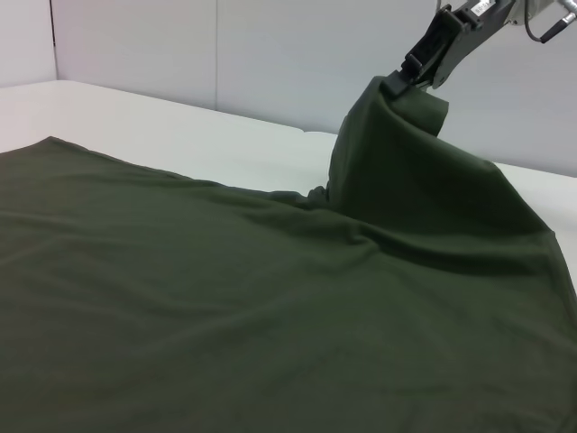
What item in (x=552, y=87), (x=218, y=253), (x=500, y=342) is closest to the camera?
(x=500, y=342)

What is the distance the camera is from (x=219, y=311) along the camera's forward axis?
0.41 m

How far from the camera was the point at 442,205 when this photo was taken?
0.56m

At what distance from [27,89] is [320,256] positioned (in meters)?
0.84

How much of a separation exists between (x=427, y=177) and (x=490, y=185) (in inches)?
2.35

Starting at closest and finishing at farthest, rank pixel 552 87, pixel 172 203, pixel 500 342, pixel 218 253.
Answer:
pixel 500 342 → pixel 218 253 → pixel 172 203 → pixel 552 87

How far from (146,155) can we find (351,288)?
416mm

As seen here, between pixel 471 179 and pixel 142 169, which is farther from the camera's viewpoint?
pixel 142 169

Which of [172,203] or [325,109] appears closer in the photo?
[172,203]

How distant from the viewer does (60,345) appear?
1.189 feet

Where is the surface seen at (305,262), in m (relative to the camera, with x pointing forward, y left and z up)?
(0.487, -0.020, -0.038)

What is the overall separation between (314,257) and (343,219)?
85mm

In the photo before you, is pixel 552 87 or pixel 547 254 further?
pixel 552 87

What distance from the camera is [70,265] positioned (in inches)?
18.14

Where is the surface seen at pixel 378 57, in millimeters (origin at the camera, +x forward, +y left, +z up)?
(876, -152, 259)

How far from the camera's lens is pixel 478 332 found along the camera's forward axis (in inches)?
15.99

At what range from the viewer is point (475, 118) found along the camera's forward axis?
0.84m

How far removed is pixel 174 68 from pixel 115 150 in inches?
13.64

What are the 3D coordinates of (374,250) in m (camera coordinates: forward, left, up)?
(0.514, -0.086, -0.028)

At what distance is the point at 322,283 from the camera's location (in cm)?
45.6

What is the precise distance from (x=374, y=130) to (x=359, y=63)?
1.218 feet

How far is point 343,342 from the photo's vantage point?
15.15 inches

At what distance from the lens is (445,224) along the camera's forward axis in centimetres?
56.1
